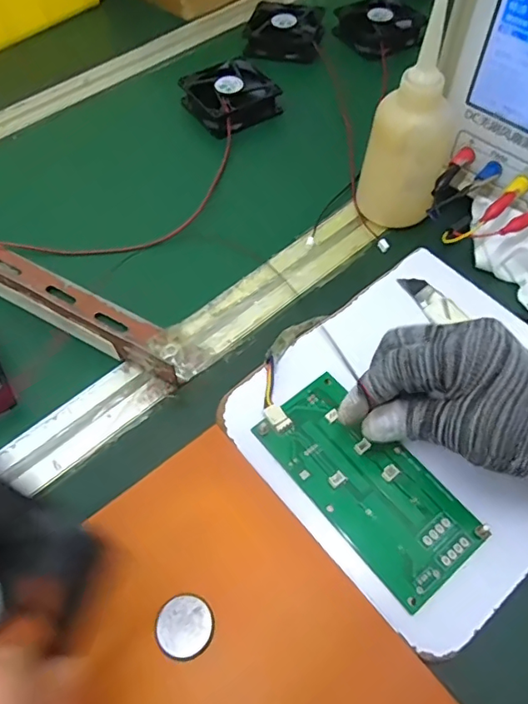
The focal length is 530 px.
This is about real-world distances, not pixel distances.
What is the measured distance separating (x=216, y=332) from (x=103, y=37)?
0.563 meters

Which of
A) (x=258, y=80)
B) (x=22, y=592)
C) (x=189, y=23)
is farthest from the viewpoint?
(x=189, y=23)

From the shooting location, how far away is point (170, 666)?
25.6 cm

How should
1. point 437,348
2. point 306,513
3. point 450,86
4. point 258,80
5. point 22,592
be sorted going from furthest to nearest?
point 258,80
point 450,86
point 306,513
point 437,348
point 22,592

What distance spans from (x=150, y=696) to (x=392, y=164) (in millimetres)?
370

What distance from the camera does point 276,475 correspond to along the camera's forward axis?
315 mm

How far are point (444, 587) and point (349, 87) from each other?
1.763ft

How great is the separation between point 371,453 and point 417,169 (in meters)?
0.218

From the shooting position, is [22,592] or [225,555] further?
[225,555]

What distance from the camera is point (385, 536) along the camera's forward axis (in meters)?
0.295

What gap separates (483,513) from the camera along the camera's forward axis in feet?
0.987

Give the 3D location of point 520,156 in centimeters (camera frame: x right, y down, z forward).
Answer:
(19.2, -14.7, 39.4)

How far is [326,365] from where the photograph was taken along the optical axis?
353 mm

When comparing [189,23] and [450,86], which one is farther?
[189,23]

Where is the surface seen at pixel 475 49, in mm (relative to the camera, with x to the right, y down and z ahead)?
(149, -214, 371)

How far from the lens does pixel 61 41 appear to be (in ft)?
2.280

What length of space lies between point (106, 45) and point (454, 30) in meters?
0.537

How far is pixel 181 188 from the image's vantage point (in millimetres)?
584

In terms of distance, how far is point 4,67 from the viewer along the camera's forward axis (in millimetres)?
668

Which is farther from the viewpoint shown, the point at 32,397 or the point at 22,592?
the point at 32,397

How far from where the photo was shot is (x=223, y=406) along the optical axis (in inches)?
13.44

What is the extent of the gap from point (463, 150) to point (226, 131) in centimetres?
22.2

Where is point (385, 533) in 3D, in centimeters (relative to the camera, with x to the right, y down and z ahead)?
(6.8, 10.2, 29.6)
